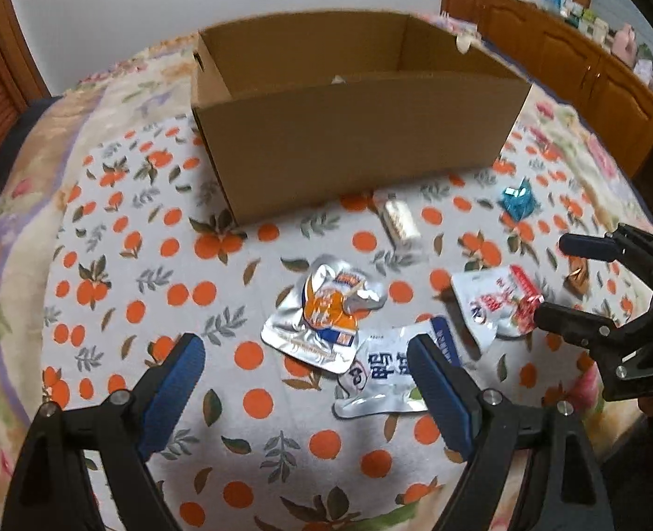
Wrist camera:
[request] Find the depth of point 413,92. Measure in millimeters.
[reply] The distance from the camera to point 413,92 is 169 mm.
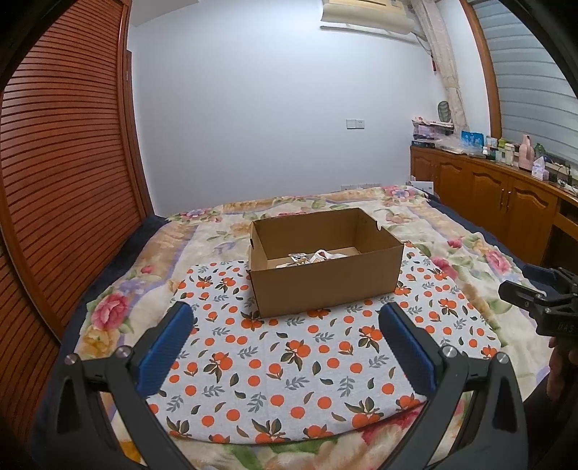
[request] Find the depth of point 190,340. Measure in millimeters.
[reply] The distance from the camera to point 190,340 is 383 mm.
